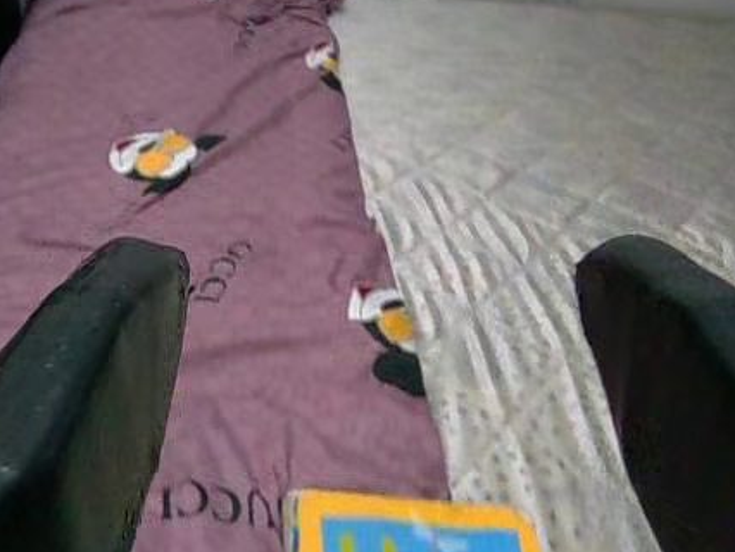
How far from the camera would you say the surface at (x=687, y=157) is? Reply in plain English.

Seen from the camera, the surface at (x=687, y=157) lies at a depth of 95.7 cm.

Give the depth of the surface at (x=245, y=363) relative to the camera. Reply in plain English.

The surface at (x=245, y=363) appears at a camera distance of 53.4 cm.

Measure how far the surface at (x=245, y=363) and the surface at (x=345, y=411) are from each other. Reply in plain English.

The surface at (x=245, y=363) and the surface at (x=345, y=411) are 8.4 cm apart.

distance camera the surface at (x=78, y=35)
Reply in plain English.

The z-distance from the camera to the surface at (x=78, y=35) is 90.6 cm.

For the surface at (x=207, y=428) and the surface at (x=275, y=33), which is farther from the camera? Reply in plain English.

In terms of distance to the camera, between the surface at (x=207, y=428) and the surface at (x=275, y=33) the larger belongs to the surface at (x=275, y=33).

